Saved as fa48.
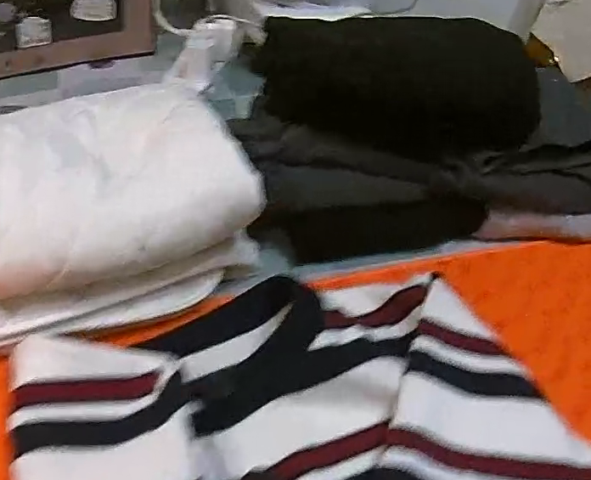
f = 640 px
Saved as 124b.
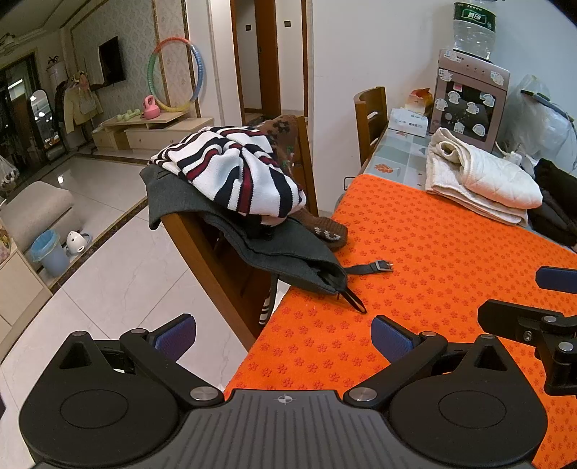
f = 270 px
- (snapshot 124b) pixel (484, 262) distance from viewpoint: 39.1 cm.
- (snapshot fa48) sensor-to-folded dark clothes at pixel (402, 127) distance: 45.2 cm.
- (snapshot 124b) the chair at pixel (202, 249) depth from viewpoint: 38.3 cm.
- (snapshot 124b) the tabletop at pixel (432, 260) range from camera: 40.3 cm.
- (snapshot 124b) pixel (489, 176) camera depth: 41.8 cm.
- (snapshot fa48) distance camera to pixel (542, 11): 112.1 cm.
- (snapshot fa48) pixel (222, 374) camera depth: 38.2 cm.
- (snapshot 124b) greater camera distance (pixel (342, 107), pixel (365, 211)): Pixel (342, 107).
